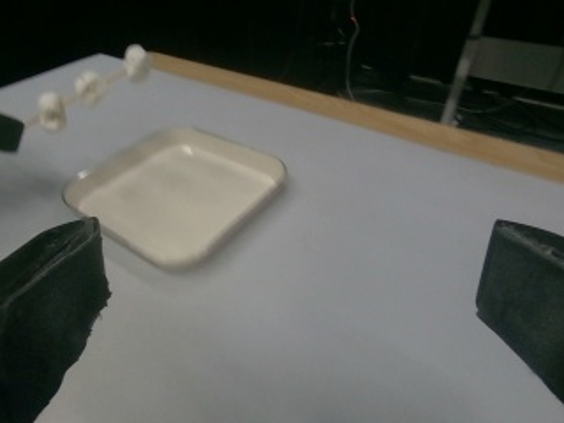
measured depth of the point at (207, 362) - 8.5 in.
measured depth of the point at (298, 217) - 12.3 in.
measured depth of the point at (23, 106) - 18.1 in.
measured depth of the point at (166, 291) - 9.9 in.
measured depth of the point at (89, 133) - 16.2 in.
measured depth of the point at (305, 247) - 11.3 in.
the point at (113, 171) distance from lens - 13.3 in.
